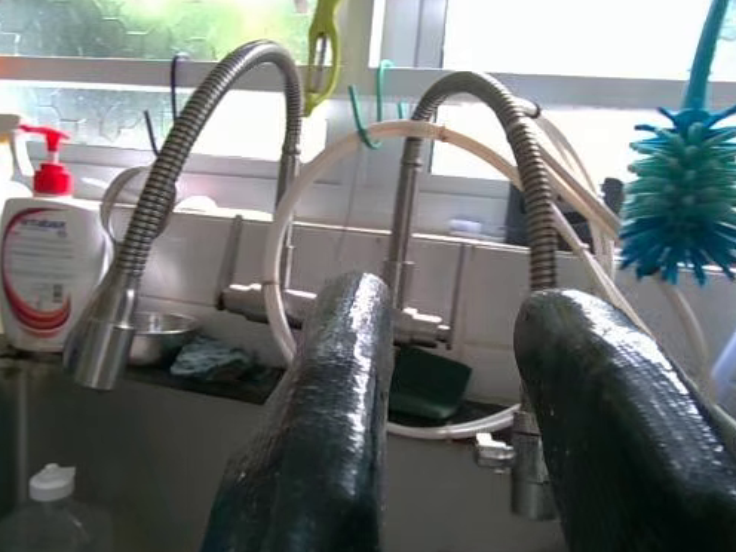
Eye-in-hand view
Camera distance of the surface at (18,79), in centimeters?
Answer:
about 59.2 cm
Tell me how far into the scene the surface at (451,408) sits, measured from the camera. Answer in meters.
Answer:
about 0.432 m
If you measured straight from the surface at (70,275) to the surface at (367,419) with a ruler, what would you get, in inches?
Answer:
about 19.7 in
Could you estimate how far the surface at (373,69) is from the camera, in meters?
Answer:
about 0.478 m
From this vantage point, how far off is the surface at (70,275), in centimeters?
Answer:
about 49.9 cm
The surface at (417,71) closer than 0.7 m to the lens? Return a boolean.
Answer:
true
